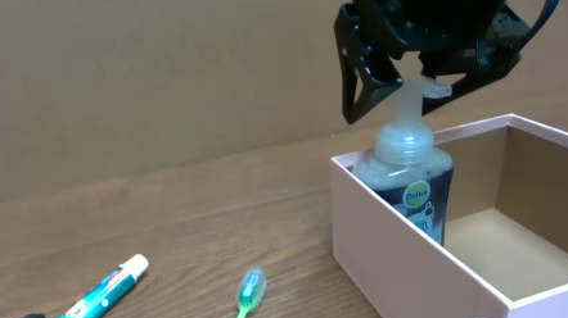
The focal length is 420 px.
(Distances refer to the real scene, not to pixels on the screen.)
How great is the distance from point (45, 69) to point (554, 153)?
55.1 cm

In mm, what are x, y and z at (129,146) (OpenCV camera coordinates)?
(-217, -17, 574)

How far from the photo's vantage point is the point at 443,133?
380 mm

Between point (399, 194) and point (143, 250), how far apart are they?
26.3 cm

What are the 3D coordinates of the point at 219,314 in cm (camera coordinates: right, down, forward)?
(-5.3, 12.8, 33.1)

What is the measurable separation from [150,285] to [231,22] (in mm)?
349

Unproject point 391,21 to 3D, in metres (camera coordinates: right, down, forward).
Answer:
(0.062, -0.081, 0.255)

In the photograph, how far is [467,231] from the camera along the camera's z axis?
40.7 centimetres

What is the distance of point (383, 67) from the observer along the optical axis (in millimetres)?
272

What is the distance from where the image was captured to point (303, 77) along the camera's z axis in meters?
0.61

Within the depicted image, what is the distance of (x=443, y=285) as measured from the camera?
0.23m

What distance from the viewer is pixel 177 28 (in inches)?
21.07

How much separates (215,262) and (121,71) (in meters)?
0.29

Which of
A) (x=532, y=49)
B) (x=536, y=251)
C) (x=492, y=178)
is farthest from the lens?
(x=532, y=49)

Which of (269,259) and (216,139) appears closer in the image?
(269,259)

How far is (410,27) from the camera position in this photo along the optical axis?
25.5cm

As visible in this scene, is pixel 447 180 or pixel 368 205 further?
pixel 447 180

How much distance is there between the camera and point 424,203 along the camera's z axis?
329mm

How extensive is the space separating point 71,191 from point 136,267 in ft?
0.83

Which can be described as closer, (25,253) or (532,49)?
(25,253)

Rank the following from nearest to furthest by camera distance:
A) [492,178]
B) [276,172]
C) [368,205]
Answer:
[368,205]
[492,178]
[276,172]

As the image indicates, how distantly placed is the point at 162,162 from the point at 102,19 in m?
0.20

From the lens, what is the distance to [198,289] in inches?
14.19
